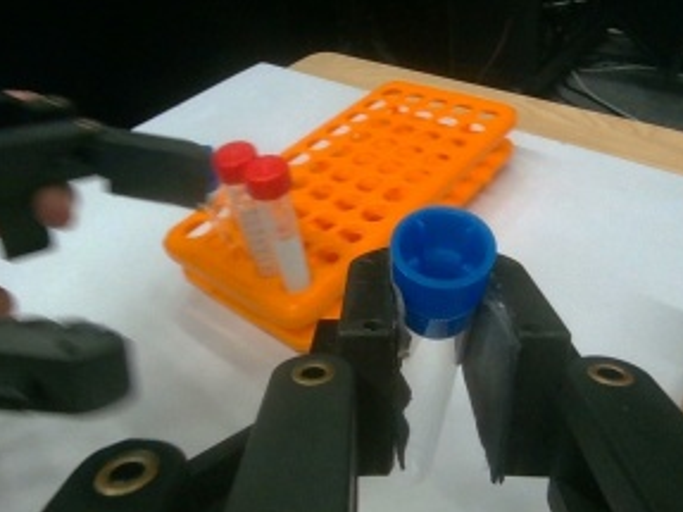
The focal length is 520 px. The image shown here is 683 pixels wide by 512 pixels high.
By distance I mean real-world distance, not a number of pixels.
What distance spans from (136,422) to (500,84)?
1.576m

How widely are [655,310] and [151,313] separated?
1.023ft

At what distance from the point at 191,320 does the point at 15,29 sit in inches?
34.79

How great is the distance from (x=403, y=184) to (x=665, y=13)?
5.222 feet

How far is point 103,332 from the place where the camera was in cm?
12.2

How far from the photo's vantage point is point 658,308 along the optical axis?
0.917 ft

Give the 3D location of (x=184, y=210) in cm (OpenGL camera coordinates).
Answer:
(-12.8, 3.7, -43.7)

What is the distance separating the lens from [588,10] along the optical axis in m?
1.743

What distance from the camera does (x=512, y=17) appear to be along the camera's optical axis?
144.9cm

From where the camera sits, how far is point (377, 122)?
0.398 m

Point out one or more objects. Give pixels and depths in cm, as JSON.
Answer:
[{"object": "blue cap", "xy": [443, 267], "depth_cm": 7.6}]

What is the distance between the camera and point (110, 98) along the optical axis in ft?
3.665

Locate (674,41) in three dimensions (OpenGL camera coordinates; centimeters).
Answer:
(95.1, 61.2, -140.8)

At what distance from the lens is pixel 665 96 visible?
1.593 m

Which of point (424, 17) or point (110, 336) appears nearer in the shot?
point (110, 336)

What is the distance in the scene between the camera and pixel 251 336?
1.049 ft

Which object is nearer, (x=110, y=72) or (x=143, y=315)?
(x=143, y=315)

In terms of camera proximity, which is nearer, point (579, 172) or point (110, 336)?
point (110, 336)
